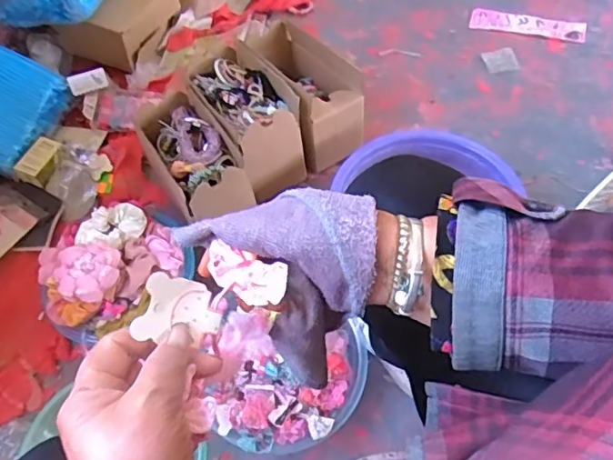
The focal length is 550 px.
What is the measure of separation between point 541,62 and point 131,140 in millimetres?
837

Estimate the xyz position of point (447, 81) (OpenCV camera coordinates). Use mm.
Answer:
(286, -302, 1126)

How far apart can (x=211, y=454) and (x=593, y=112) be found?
91.6 cm

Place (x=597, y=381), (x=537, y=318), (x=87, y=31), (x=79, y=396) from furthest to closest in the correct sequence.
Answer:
1. (x=87, y=31)
2. (x=537, y=318)
3. (x=79, y=396)
4. (x=597, y=381)

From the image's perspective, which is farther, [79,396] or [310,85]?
[310,85]

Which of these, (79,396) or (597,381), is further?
(79,396)

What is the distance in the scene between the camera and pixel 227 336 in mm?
363

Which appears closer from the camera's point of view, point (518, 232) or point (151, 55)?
point (518, 232)

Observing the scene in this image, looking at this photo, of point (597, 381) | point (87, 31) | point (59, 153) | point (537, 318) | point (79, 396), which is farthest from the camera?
point (87, 31)

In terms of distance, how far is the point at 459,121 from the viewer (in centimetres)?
108.0

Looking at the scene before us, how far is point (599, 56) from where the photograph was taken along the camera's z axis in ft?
3.749

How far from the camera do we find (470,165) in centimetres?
91.2

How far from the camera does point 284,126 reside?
34.67 inches

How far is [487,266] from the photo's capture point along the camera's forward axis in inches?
12.58

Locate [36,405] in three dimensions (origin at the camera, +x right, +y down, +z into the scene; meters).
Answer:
(-0.396, 0.259, 0.814)

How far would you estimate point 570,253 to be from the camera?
32.0 centimetres

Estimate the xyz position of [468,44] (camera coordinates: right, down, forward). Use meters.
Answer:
(0.351, -0.402, 1.198)

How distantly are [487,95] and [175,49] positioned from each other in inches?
26.14

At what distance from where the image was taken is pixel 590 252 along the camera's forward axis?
0.317 metres

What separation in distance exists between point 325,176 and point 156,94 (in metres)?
0.385

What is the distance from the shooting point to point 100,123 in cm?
107.8

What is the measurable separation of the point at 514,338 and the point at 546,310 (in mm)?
26
